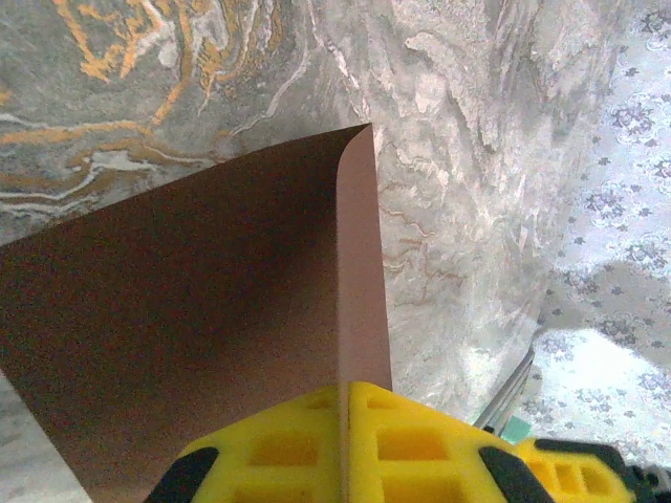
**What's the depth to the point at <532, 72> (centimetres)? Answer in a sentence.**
Its depth is about 25 cm.

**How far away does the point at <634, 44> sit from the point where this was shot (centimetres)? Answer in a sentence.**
It's 52 cm away.

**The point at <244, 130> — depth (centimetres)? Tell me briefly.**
9 cm, roughly.

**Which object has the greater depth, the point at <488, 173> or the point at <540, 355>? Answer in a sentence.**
The point at <540, 355> is further away.

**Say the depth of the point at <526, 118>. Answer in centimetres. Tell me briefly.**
About 26 cm.

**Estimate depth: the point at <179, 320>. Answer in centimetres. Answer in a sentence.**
It's about 9 cm away.

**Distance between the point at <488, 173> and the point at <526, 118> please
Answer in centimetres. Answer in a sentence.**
They're about 6 cm apart.

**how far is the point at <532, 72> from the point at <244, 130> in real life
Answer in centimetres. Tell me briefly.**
Approximately 22 cm.

